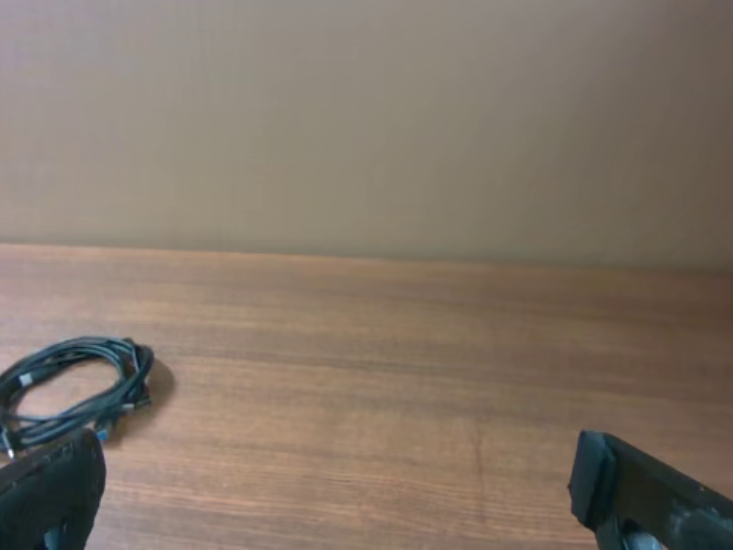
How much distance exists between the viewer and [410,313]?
20.27 inches

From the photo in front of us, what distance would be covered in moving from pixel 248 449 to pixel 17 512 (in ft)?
0.943

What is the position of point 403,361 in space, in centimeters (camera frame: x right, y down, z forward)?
(3.2, 7.6, 44.0)

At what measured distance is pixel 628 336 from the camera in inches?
19.18

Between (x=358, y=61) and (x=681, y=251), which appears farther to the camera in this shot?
(x=681, y=251)

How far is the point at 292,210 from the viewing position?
0.629 meters

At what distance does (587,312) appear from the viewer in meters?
0.528

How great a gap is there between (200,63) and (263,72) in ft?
0.238

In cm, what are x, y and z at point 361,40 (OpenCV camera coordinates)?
(-0.6, -25.5, 53.7)

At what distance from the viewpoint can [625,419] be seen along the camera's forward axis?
38.1cm

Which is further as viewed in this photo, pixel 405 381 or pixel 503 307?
pixel 503 307

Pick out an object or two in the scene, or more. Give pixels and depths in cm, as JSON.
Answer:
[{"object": "plain beige wall", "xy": [353, 124], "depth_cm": 57.7}]

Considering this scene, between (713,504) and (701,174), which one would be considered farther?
(701,174)

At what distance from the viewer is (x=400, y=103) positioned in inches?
22.24

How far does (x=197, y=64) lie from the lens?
555 mm

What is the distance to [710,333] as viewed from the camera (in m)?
0.494

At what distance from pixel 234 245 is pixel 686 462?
1.732 feet

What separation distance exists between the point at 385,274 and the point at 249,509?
0.345m
